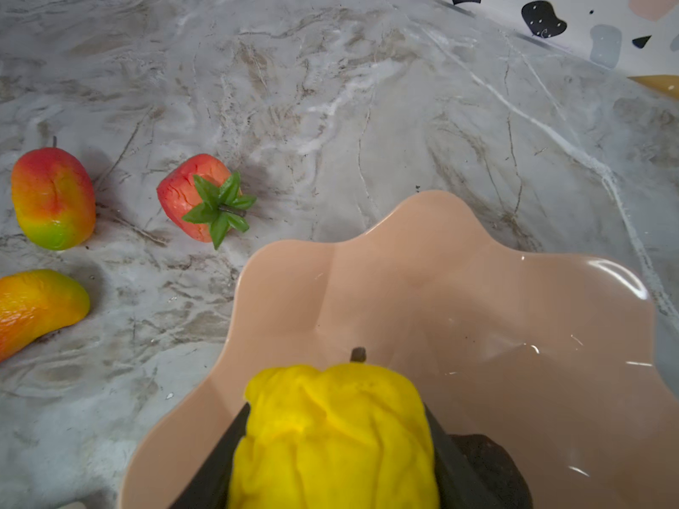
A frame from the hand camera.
please estimate depth for point (220,454)
I need it in centimeters. Digits only. 6.4
From the camera, how far is point (407,222)? I need it in centimeters. Digits only. 15.7
How far into the scene is the bowl at (417,272), counting from the camera? I need it in centimeters. Digits only. 17.0
what is distance of the yellow fruit at (329,458) to the camera
I need it in centimeters. Digits only. 5.7
